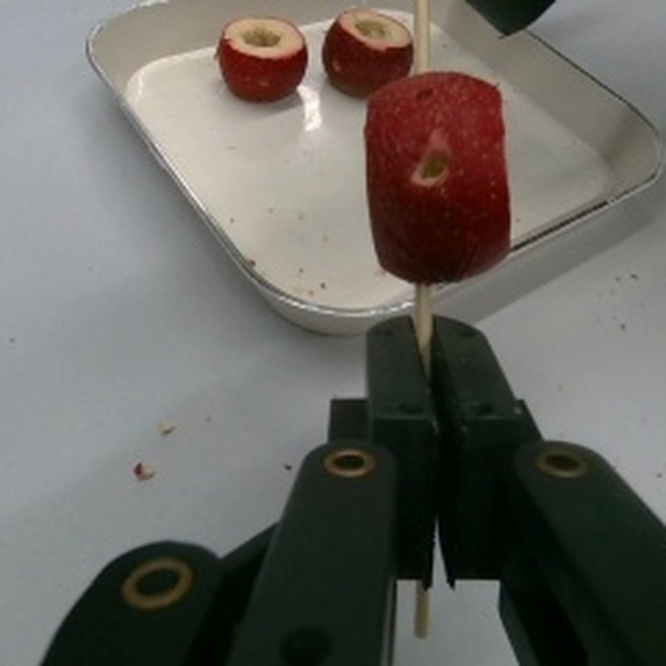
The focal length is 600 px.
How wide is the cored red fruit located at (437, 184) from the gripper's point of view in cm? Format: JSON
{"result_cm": 1.9}

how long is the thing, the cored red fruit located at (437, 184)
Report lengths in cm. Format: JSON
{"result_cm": 2.8}

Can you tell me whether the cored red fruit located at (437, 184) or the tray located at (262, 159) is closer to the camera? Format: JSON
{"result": "cored red fruit"}

